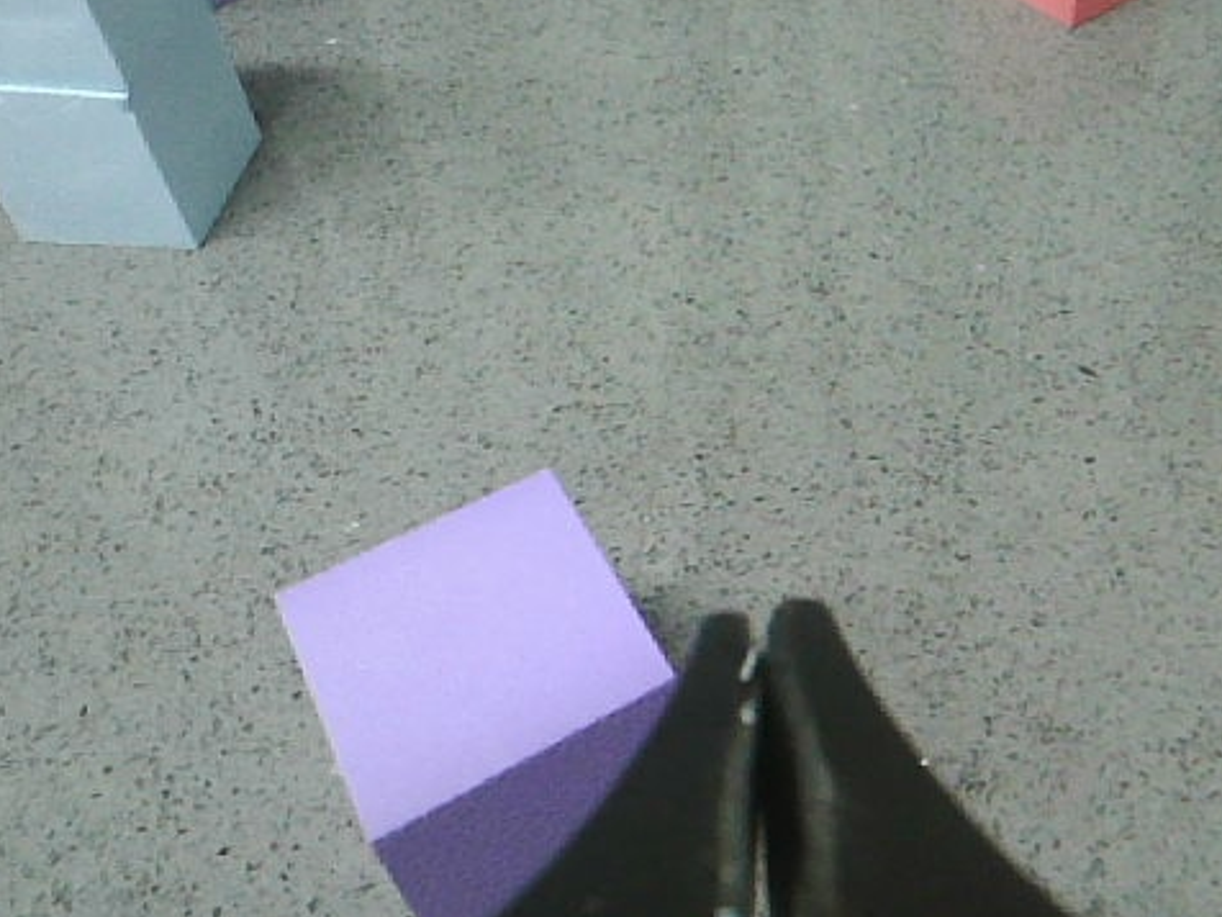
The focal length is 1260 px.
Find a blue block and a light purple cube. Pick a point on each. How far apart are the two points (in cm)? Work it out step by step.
Blue block: pixel (98, 111), depth ≈ 37.8 cm
Light purple cube: pixel (489, 671), depth ≈ 24.4 cm
Gap across the image ≈ 19.6 cm
Depth gap = 37.8 − 24.4 = 13.4 cm
Total distance = √(gap across the image² + depth gap²) = √(19.6² + 13.4²) = 23.7 cm
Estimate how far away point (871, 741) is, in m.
0.089
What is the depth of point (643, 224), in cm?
42.1
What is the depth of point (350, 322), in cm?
39.3
